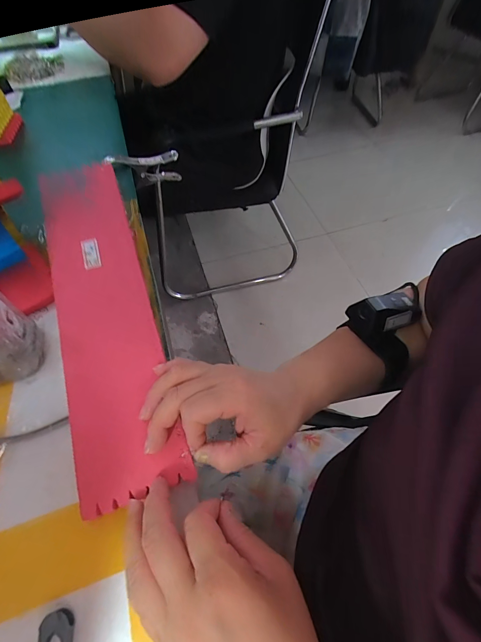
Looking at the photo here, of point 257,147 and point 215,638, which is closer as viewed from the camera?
point 215,638

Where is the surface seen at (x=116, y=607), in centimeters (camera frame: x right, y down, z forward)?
(-7.7, 17.7, 19.2)

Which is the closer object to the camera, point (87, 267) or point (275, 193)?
point (87, 267)

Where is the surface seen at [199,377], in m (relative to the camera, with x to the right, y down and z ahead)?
(-0.031, 0.043, 0.237)

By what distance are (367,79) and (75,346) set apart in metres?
1.864

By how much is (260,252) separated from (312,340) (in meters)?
0.432

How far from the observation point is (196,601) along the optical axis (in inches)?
5.98

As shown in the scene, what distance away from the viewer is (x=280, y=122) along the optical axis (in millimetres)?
790

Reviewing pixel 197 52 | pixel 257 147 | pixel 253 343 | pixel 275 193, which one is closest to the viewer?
pixel 197 52

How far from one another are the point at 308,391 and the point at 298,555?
0.711 feet

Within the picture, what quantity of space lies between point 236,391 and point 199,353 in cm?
89.6

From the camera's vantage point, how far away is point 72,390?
0.246 m

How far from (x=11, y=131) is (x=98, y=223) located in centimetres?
43.8

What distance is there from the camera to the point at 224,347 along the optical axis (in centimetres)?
109.7

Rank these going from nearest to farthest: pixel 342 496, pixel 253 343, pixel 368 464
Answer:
1. pixel 368 464
2. pixel 342 496
3. pixel 253 343

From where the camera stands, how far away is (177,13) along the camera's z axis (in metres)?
0.614

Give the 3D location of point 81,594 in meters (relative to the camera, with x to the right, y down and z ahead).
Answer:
(-0.099, 0.170, 0.194)

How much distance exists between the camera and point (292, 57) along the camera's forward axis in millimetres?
947

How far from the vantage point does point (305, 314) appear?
1169mm

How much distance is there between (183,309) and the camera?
46.96 inches

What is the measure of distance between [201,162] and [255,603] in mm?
910

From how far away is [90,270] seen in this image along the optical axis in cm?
31.0

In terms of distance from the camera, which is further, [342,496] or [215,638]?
[342,496]
